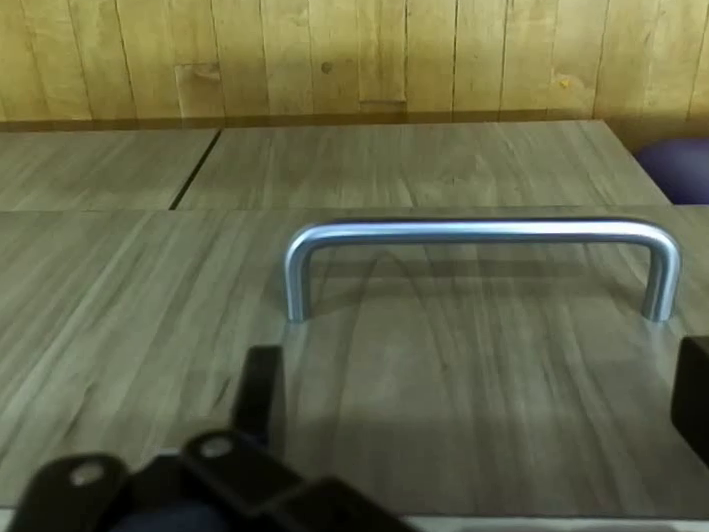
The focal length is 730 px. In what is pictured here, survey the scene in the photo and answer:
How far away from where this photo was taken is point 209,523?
0.105 metres

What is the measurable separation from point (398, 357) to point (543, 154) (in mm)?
589

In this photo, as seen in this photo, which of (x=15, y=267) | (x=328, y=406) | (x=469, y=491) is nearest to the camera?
(x=469, y=491)

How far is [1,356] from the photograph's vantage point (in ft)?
0.667

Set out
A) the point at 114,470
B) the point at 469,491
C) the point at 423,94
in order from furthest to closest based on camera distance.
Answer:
1. the point at 423,94
2. the point at 469,491
3. the point at 114,470

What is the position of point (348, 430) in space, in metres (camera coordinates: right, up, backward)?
(-0.001, -0.039, -0.172)

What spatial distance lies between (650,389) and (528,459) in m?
0.043

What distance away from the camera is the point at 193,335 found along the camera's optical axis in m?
0.209

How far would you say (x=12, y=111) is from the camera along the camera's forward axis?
37.26 inches

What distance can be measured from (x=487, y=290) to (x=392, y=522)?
0.479 ft

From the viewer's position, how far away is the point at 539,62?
0.887 meters

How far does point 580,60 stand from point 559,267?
28.45 inches

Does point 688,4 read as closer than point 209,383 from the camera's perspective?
No

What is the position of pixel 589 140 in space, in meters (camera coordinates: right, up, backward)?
(0.244, 0.130, -0.769)

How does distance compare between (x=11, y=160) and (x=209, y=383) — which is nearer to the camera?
(x=209, y=383)

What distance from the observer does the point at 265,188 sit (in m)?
0.687

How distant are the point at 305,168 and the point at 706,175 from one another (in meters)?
0.397

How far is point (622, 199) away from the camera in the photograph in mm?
632

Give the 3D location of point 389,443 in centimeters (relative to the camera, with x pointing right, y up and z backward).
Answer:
(0.8, -4.1, -16.7)

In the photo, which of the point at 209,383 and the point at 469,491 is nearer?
the point at 469,491

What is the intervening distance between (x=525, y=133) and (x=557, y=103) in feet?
0.466

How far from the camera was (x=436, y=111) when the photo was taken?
922mm

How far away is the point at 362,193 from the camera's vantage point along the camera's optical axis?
66.8cm
